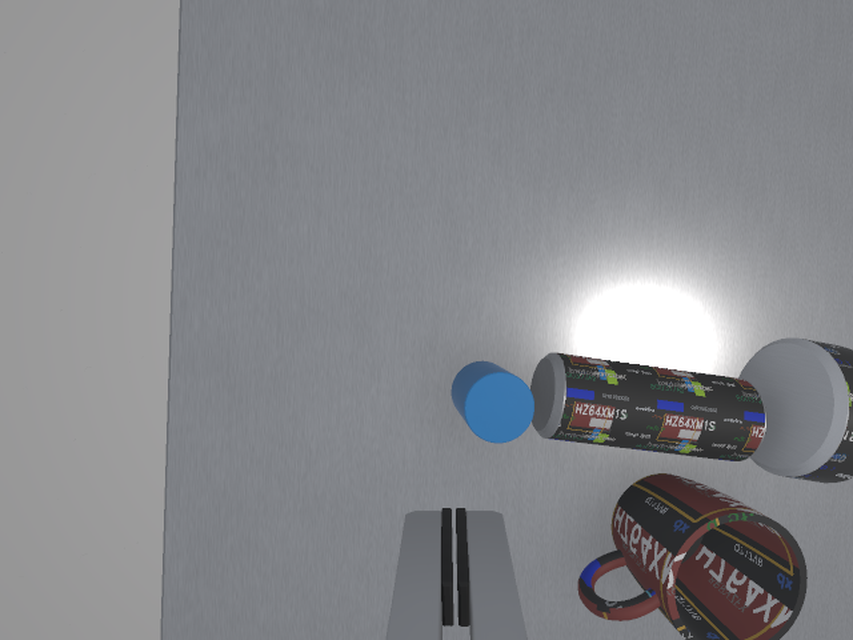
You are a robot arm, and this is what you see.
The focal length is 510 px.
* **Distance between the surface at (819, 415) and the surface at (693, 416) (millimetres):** 65 mm
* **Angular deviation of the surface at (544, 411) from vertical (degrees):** 1 degree
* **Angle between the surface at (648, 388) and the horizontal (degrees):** 34 degrees
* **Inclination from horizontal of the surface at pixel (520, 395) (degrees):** 0 degrees
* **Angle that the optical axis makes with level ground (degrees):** 84 degrees
